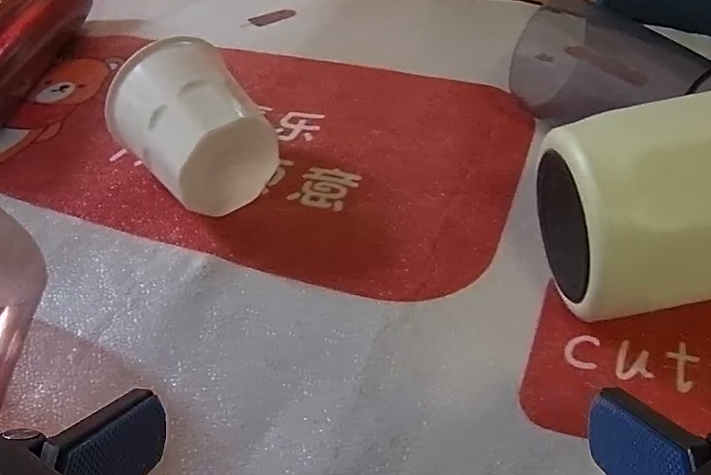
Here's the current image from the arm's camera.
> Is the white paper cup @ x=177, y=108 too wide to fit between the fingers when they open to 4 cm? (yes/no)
yes
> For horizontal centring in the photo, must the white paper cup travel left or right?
right
